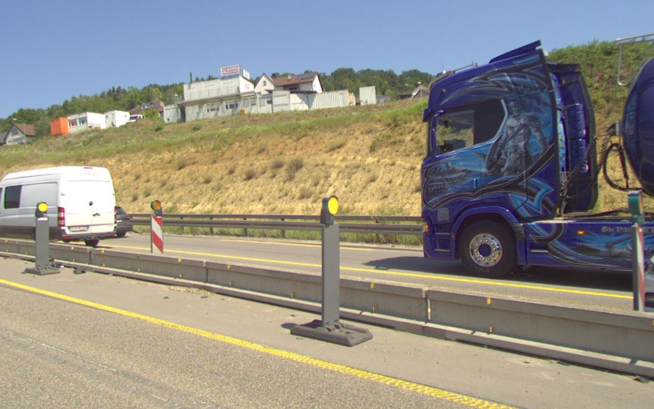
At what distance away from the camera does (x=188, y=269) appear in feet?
28.0

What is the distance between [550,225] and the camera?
8896mm

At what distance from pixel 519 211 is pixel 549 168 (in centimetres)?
86

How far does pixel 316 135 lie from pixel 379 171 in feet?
24.9

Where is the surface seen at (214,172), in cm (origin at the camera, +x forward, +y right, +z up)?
(3191, -718, 200)

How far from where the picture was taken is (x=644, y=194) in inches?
186

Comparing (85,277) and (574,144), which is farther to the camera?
(85,277)

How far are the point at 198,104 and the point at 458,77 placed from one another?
68.2 metres

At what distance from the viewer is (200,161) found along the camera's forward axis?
114 ft

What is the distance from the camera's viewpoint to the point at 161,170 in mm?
36105

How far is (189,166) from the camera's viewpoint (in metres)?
34.8

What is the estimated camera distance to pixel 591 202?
28.1ft

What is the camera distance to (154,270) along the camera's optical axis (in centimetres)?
920

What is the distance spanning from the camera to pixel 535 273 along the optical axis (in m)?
9.18

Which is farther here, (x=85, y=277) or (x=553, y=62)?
(x=85, y=277)

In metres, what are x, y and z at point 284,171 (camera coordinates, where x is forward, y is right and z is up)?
(28.14, -2.39, 1.79)

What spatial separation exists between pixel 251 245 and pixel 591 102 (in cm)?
1098

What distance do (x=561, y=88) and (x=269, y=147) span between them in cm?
2438

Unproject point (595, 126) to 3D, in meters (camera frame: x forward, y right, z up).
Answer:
(8.80, 4.33, 1.23)

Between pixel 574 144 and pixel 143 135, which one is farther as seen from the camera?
pixel 143 135

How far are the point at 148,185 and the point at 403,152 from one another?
18768 millimetres

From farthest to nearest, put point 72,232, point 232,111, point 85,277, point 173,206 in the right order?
point 232,111 > point 173,206 > point 72,232 > point 85,277

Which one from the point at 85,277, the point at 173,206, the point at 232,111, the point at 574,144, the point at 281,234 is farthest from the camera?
the point at 232,111
